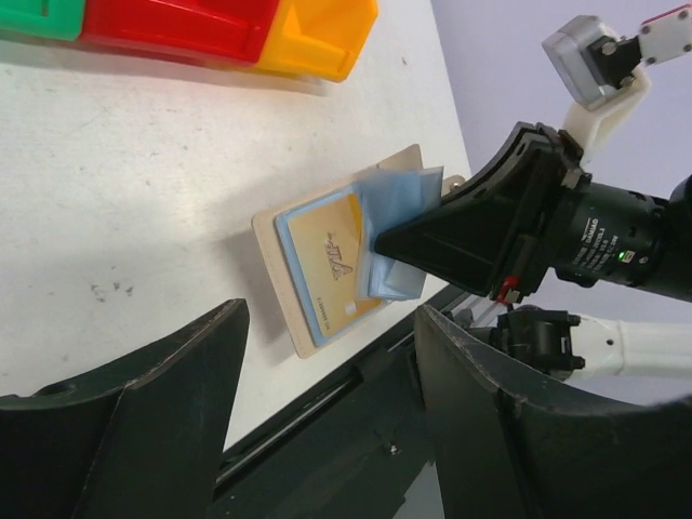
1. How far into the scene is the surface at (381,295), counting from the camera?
30.2 cm
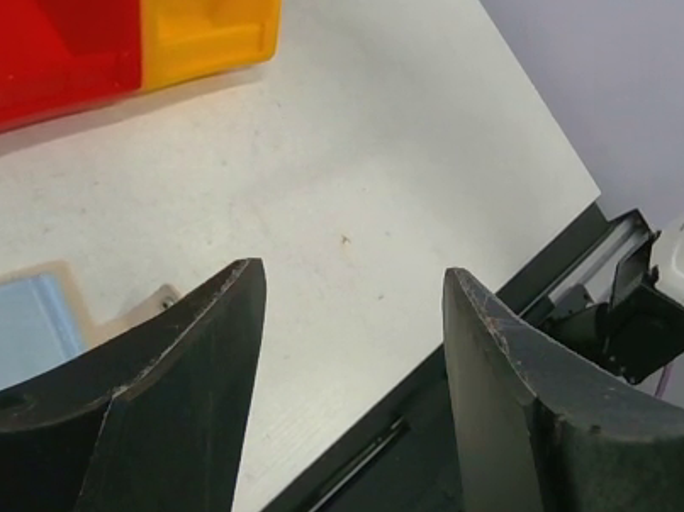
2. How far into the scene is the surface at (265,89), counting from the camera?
50.5 cm
